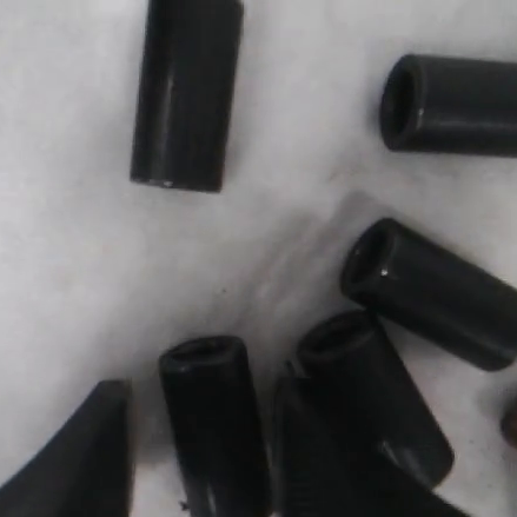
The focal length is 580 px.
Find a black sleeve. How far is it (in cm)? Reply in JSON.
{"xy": [214, 430], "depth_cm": 11.3}
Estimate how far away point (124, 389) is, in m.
0.11
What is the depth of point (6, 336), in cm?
12.2
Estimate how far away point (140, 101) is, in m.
0.11
